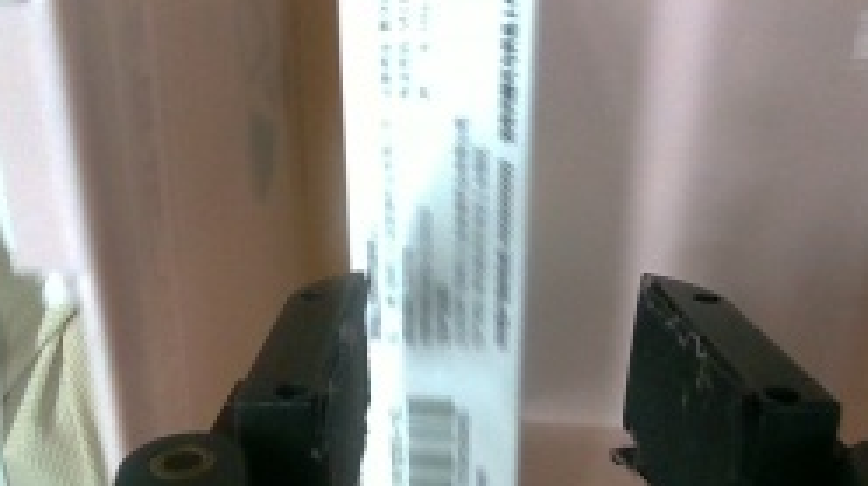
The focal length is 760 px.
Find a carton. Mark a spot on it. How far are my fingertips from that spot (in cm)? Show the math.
Where the fingertips would meet: pixel (486, 348), depth ≈ 11.2 cm
Carton: pixel (439, 148), depth ≈ 11.4 cm
Forward = object depth − fingertip depth = 11.4 − 11.2 = 0.2 cm
Right of the fingertips ≈ -0.7 cm
Down from the fingertips ≈ -3.0 cm
Total distance = √(forward² + right² + down²) = √(0.2² + (-0.7)² + (-3.0)²) = 3.1 cm
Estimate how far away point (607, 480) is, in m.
0.240
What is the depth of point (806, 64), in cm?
18.9
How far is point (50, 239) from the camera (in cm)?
9.2
